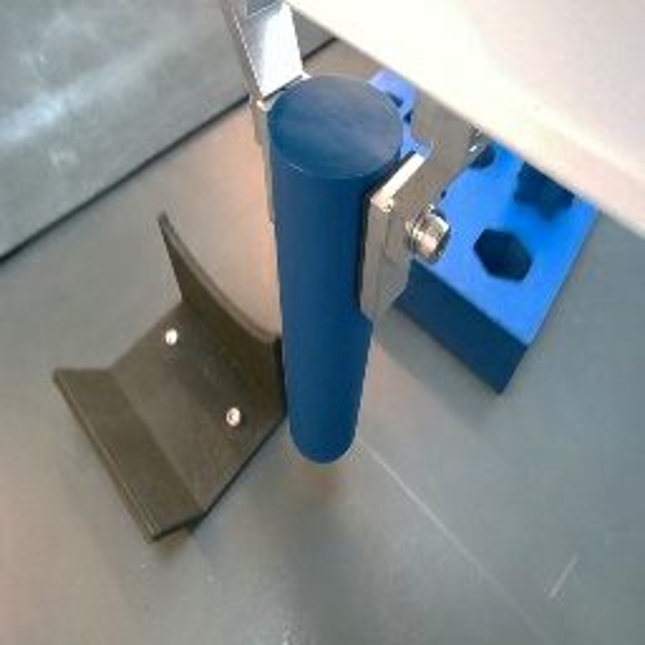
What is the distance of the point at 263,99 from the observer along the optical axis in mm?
129

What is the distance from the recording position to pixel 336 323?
14.3cm

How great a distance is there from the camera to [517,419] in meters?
0.285

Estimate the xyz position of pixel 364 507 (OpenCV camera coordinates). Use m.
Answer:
(0.032, 0.092, 0.258)

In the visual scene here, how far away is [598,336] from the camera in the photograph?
318mm

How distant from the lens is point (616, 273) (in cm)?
35.0

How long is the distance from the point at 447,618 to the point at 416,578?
0.022 meters

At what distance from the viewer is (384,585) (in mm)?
237

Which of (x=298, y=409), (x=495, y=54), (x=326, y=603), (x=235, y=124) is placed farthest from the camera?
(x=235, y=124)

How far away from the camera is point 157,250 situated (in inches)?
14.42

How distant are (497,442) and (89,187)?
1.346 ft

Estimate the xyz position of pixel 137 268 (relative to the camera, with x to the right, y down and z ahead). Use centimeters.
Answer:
(-16.2, -3.7, 35.6)

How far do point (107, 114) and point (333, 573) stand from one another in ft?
1.288

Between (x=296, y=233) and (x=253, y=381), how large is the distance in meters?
0.185

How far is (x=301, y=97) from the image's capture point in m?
0.119

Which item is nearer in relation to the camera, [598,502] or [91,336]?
[598,502]

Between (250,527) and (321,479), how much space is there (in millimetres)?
51

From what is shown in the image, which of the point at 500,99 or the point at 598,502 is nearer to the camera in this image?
the point at 500,99

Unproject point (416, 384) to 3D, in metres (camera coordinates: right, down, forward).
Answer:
(0.078, 0.035, 0.300)

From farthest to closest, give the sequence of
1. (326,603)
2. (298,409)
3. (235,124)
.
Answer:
1. (235,124)
2. (326,603)
3. (298,409)

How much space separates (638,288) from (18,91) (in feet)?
1.905

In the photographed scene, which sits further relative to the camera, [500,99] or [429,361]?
[429,361]

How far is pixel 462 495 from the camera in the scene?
261 mm
